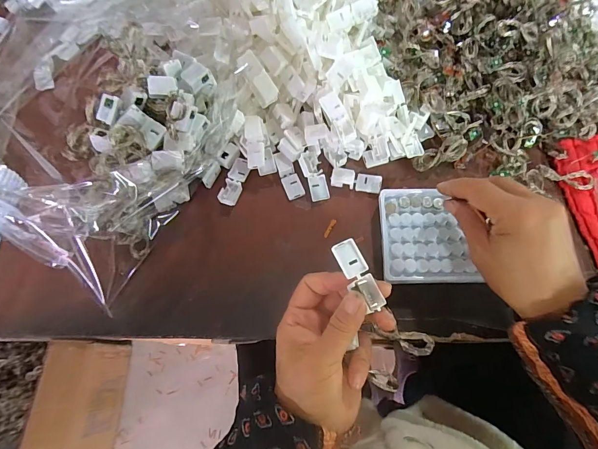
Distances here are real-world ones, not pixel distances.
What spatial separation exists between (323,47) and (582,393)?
0.358 m

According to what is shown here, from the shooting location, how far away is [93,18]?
459 mm

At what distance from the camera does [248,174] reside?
390mm

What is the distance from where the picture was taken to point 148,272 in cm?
36.4

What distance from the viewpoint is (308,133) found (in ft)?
1.216

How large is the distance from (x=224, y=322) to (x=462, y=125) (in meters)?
0.330

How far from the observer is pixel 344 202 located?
0.373 m

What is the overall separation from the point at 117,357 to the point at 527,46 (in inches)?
43.44

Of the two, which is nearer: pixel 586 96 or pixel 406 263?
pixel 406 263

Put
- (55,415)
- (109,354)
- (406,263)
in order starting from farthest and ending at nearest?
(109,354) → (55,415) → (406,263)

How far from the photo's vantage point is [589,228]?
334 mm

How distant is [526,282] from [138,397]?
1.065 meters

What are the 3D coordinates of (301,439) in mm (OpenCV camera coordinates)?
(3, 142, 229)

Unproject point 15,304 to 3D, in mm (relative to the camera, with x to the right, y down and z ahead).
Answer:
(-284, 80, 371)

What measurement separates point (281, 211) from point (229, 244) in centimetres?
6.6

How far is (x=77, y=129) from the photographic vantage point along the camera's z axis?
344 millimetres

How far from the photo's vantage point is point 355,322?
243mm

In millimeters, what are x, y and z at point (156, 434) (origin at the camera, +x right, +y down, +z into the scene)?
(-381, 567, 969)

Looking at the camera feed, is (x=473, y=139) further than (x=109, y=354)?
No

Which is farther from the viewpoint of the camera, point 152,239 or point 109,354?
point 109,354

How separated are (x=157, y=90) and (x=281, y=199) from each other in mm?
159

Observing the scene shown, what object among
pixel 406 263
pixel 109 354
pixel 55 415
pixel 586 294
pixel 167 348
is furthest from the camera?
pixel 167 348

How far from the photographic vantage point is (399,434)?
0.921 ft
